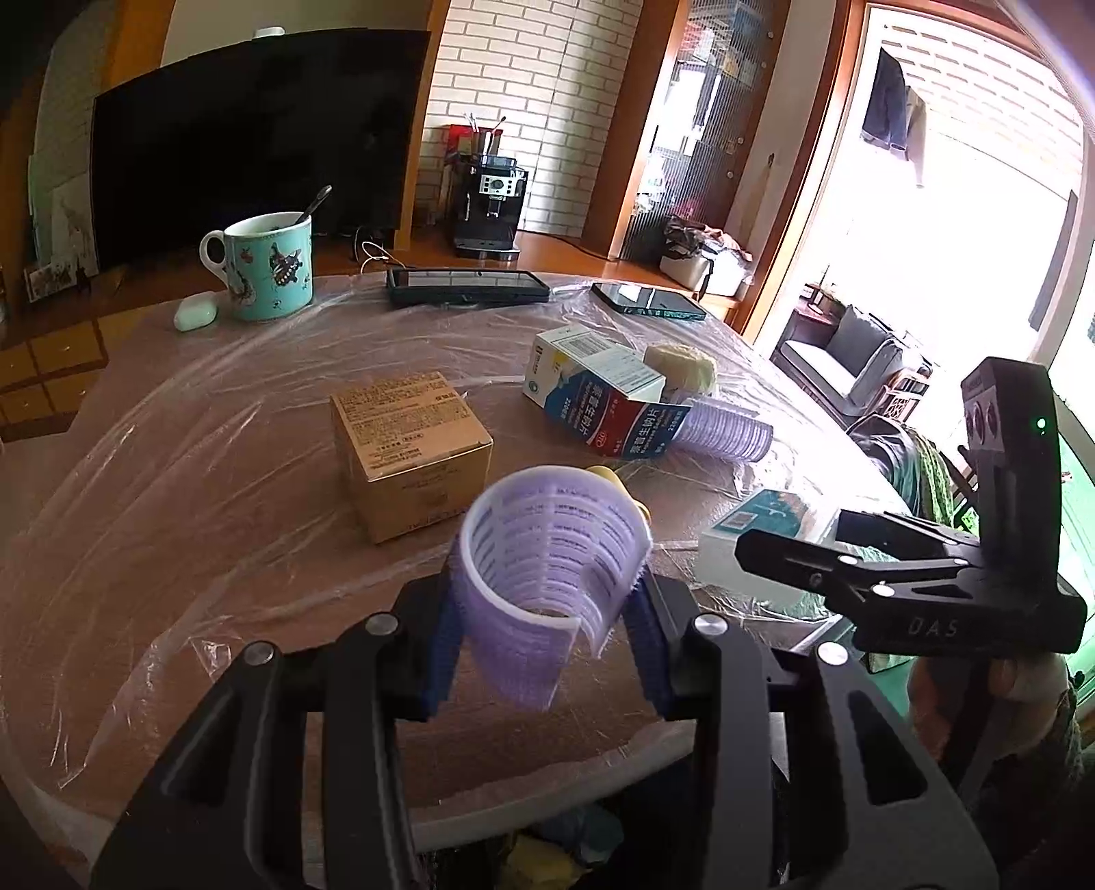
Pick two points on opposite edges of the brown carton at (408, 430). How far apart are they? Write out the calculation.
Real size ≈ 7.0 cm
Opposite edges: (390, 380), (440, 519)
Size in pixels = sqrt((440 - 390)^2 + (519 - 380)^2) = 148 px
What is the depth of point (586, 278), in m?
0.496
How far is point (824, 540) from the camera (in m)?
0.171
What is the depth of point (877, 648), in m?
0.082
